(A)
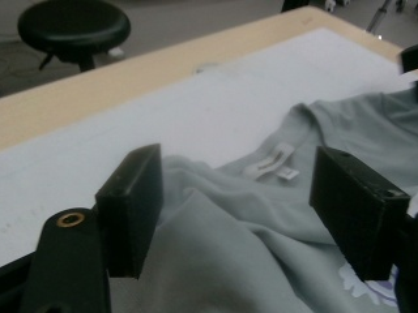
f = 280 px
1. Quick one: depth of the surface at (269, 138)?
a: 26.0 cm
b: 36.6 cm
a
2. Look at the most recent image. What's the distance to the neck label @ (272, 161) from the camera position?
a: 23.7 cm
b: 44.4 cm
a
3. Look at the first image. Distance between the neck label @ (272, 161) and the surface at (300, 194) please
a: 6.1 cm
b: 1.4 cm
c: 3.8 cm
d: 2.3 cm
c
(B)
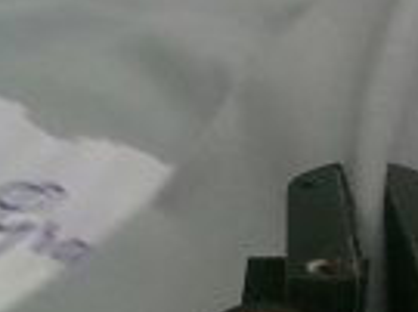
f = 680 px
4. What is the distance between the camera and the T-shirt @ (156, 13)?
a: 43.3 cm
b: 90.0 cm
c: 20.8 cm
c
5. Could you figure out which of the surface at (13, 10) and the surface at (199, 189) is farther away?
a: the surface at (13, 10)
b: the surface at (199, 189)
a
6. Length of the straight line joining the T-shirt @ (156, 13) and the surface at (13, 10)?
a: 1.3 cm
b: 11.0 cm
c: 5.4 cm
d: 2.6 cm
c
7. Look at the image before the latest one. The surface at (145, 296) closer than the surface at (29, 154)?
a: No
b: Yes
b
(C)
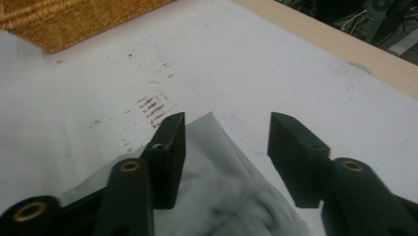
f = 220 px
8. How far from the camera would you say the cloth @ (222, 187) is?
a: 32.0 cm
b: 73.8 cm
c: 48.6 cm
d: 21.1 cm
d
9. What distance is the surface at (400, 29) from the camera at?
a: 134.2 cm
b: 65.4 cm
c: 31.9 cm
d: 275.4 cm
a
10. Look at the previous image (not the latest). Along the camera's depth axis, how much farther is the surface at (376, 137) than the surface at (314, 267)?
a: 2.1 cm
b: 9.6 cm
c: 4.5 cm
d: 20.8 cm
c
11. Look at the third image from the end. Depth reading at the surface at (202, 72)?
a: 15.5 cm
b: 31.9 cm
b
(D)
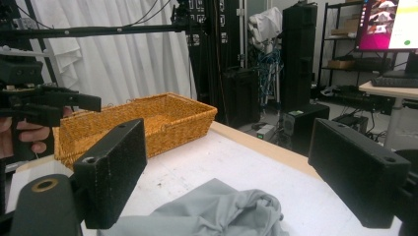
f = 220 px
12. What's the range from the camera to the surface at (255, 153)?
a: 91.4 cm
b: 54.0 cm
b
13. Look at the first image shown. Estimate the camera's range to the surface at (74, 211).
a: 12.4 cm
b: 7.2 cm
b
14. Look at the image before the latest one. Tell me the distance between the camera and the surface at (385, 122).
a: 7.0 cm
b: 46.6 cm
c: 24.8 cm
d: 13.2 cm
c
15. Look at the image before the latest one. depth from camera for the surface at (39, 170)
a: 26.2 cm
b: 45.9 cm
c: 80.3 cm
a
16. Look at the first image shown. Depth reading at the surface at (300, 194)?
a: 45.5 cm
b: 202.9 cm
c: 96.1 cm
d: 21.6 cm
d
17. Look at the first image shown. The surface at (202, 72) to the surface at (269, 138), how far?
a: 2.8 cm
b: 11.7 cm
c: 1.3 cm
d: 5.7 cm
b
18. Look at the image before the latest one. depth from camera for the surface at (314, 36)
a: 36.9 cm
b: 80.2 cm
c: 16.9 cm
a
